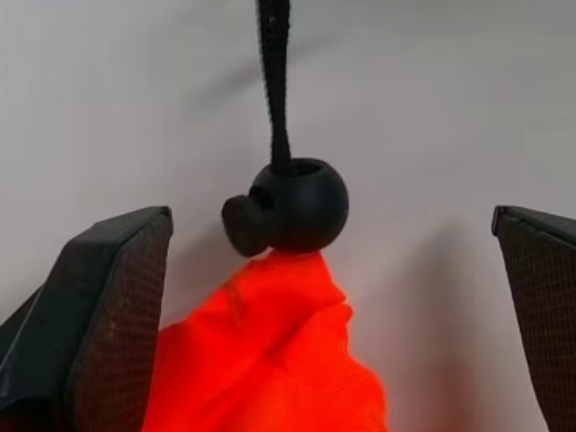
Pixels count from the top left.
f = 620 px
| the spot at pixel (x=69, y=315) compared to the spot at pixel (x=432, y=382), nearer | The spot at pixel (x=69, y=315) |
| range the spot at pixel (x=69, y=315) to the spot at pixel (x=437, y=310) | 3 in |
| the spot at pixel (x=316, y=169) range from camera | 4 in |
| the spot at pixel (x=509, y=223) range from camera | 4 in |
